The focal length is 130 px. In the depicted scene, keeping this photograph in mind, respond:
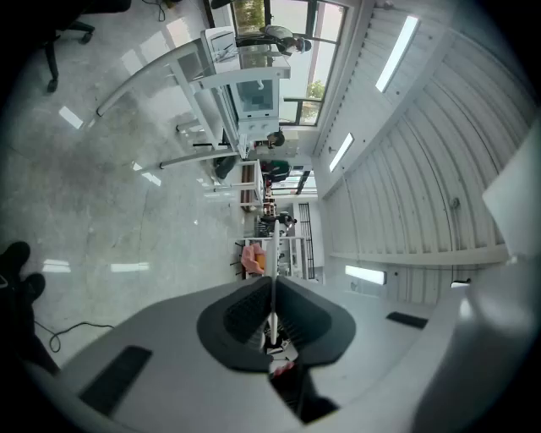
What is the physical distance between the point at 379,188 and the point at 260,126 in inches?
79.58

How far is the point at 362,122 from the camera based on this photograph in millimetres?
1685

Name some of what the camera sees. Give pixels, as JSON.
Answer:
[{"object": "plate", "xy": [273, 271]}]

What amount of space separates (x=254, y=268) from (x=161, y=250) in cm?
164.0

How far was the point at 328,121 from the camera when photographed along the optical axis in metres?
2.64

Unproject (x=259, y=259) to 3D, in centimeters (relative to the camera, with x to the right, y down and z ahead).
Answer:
(-23.2, 87.6, 244.3)

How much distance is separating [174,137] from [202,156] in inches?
20.88

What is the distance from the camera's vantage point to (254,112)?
0.54 meters

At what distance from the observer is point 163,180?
824mm

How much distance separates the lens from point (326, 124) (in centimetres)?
274.2

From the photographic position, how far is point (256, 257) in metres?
2.47

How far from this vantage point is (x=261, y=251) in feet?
8.26

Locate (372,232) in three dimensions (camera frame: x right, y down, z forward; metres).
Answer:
(1.711, 0.301, 1.806)

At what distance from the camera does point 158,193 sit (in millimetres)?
779
